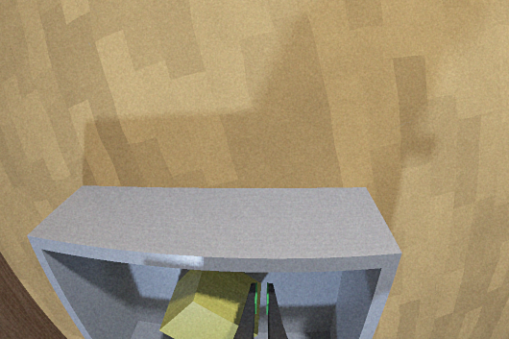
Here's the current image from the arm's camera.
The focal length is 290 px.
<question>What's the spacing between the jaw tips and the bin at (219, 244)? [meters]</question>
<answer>Close to 0.044 m.</answer>
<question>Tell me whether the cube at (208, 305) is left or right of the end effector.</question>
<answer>Easy: left.</answer>
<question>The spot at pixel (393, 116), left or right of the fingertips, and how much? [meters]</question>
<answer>About 0.066 m to the right, I think.</answer>
